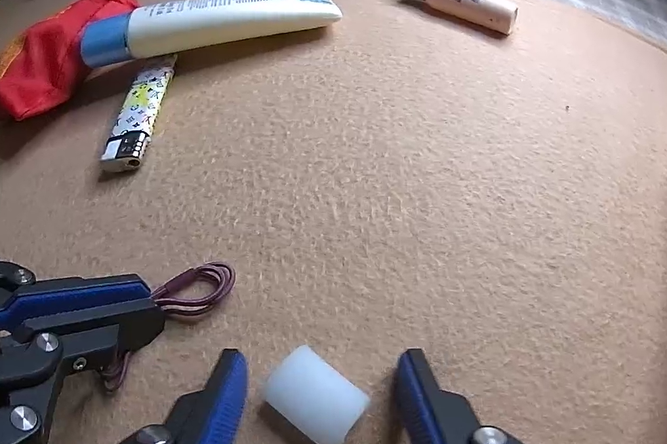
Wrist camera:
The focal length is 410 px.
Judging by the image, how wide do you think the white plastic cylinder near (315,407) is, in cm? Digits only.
2.9
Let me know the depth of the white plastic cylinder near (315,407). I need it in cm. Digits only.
11.2
